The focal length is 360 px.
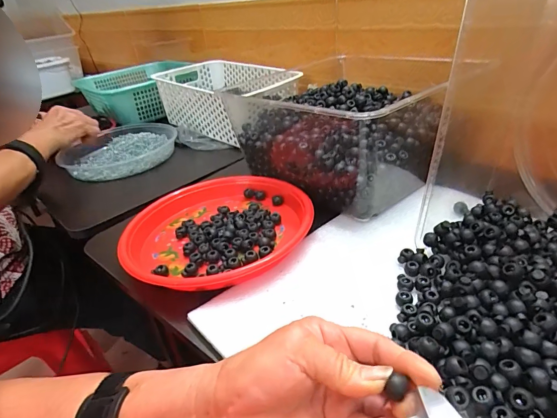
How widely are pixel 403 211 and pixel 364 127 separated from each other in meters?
0.121

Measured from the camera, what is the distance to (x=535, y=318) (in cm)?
27.8

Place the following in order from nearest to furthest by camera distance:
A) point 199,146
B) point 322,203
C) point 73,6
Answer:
point 322,203
point 199,146
point 73,6

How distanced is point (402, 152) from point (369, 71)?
29.4cm

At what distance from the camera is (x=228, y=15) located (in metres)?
0.854

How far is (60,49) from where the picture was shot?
147.7 cm

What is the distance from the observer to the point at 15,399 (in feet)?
0.945

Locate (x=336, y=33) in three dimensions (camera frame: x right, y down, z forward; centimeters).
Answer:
(11.2, -33.7, 70.1)

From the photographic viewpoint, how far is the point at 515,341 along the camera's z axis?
0.886 feet

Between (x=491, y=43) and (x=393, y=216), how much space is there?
28.1 centimetres

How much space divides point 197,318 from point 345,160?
0.825 feet

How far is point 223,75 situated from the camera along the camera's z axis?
917mm

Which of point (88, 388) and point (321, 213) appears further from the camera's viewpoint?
point (321, 213)

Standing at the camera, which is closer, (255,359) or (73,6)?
(255,359)

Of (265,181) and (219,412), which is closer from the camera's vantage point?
(219,412)

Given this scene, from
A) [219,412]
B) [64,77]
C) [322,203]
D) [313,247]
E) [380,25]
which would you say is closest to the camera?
[219,412]

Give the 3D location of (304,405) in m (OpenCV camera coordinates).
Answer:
(0.017, 0.127, 0.235)

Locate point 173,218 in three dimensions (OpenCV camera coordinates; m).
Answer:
(-0.151, 0.013, 0.525)

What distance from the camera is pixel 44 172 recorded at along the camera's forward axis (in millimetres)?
676

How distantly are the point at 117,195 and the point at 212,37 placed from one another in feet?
1.727

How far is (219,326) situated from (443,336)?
0.677 feet

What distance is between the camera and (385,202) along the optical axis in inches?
18.40

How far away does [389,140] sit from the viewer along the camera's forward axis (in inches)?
18.21
